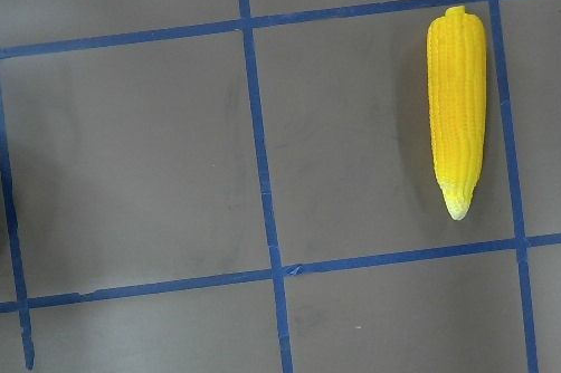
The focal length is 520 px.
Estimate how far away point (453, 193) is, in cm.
46.6
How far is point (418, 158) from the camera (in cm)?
49.3
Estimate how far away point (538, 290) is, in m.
0.50
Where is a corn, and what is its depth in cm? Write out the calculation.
Location: (455, 36)
Endpoints: (456, 7), (456, 219)
Apparent span = 219 - 7 = 212 px
True span ≈ 18.7 cm
Depth = focal length · true span / apparent span = 520 · 18.7 / 212 = 45.9 cm
